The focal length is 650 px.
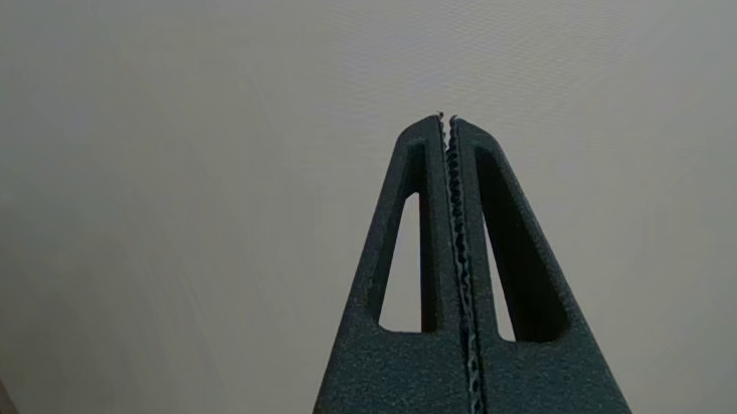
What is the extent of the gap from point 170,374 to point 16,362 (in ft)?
0.62

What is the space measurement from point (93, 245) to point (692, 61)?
0.56 m

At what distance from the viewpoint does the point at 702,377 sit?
2.278ft

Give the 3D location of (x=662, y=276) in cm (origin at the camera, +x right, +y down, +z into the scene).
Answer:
(27.7, 6.5, 59.9)

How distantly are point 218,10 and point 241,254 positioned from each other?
250 millimetres

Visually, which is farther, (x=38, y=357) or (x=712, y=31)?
(x=38, y=357)

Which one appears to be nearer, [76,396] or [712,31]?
[712,31]

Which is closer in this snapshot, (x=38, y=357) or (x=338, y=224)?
(x=338, y=224)

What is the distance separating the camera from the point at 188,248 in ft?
2.08

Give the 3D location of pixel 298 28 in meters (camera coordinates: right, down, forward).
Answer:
(-0.051, -0.133, 0.473)

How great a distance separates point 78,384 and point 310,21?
1.920 feet

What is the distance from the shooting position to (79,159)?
0.57 m

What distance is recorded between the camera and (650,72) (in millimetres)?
467

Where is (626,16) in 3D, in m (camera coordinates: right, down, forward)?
(0.183, -0.134, 0.441)

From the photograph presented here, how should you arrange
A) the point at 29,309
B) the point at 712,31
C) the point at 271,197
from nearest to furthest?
the point at 712,31, the point at 271,197, the point at 29,309

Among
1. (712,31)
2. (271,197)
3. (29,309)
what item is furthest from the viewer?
(29,309)

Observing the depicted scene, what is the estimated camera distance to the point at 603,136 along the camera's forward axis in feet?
1.66

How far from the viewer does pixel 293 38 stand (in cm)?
47.8

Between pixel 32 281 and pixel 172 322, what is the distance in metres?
0.15

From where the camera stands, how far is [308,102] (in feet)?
1.68

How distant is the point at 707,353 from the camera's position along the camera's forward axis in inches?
26.19

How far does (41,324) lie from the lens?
0.74 m

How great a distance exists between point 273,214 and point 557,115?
0.27 metres
